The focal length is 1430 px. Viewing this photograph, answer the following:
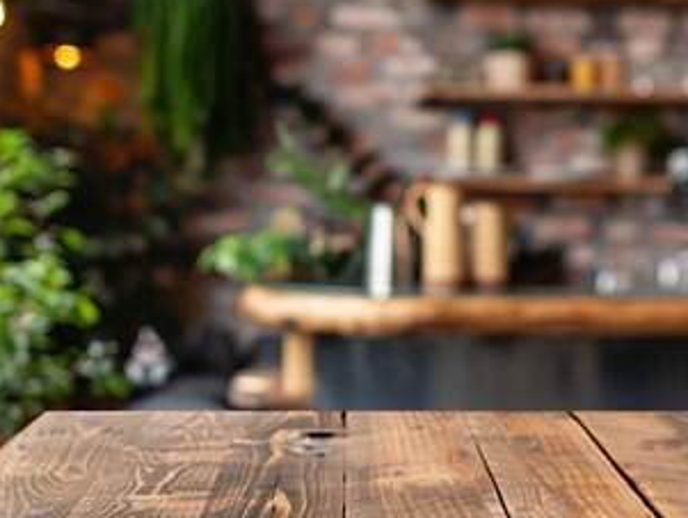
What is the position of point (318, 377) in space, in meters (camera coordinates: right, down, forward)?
(-0.06, 0.29, 3.46)

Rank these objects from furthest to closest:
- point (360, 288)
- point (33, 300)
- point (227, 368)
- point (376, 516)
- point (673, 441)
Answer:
point (227, 368) → point (360, 288) → point (33, 300) → point (673, 441) → point (376, 516)

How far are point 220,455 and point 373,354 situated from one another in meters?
1.85

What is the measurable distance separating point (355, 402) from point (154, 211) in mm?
2192

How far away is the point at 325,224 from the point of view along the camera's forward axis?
492cm

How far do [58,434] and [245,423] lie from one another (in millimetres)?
225

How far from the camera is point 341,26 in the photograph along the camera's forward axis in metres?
5.71

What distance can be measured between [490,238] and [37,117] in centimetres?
235

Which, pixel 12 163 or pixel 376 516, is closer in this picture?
pixel 376 516

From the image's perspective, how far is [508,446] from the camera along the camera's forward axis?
5.36 ft

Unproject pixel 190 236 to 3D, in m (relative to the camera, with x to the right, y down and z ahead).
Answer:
(-0.60, -0.09, 5.63)

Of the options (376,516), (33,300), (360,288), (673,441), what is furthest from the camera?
(360,288)

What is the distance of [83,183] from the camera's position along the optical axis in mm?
5279

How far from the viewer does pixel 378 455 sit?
1555 millimetres

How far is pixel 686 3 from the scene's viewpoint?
5.71 metres

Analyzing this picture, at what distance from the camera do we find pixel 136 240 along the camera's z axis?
204 inches

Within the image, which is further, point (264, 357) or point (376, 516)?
point (264, 357)

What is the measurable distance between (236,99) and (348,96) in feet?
1.67

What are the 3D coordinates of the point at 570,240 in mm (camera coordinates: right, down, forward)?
(911, -73, 5758)

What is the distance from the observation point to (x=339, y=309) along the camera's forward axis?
127 inches

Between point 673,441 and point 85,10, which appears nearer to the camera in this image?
point 673,441

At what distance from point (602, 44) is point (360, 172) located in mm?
1102

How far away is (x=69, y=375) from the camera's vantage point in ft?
9.26
